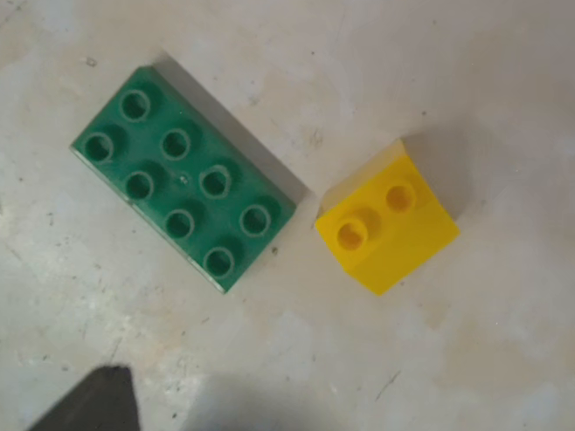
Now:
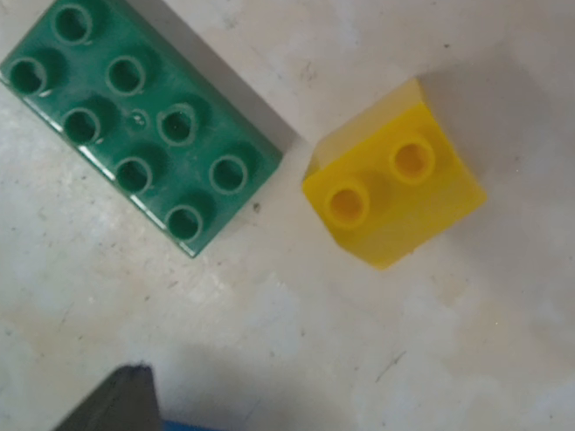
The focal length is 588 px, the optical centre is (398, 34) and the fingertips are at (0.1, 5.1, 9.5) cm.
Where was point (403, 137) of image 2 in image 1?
[392, 181]
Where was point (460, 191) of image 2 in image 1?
[439, 227]
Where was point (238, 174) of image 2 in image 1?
[262, 221]
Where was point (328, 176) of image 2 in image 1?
[334, 215]
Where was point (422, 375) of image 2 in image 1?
[415, 392]
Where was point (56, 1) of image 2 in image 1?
[121, 88]
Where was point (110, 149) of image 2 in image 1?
[160, 204]
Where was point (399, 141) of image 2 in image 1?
[389, 184]
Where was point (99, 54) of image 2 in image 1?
[153, 128]
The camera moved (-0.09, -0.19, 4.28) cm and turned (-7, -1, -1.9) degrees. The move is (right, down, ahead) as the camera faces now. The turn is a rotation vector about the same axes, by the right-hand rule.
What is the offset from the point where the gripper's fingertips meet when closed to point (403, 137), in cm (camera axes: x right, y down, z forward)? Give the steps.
In image 1: (392, 181)
Lens distortion: small, but non-square pixels can throw off triangulation
Depth ~ 12.4 cm
Right of the camera ~ 0.1 cm
Down from the camera ~ 2.0 cm
From the fingertips = (right, down, depth) - fingertips = (0.1, 2.0, 12.4) - (0.1, 5.1, 9.5) = (0.0, -3.1, 2.9) cm
Would closing now pinch that exact spot? no
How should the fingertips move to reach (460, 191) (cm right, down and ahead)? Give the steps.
In image 1: (439, 227)
Lens distortion: small, but non-square pixels can throw off triangulation
Depth ~ 13.3 cm
Right of the camera ~ 1.4 cm
Down from the camera ~ 3.3 cm
From the fingertips = (right, down, depth) - fingertips = (1.4, 3.3, 13.3) - (0.1, 5.1, 9.5) = (1.3, -1.8, 3.8) cm
Would closing now pinch that exact spot? no
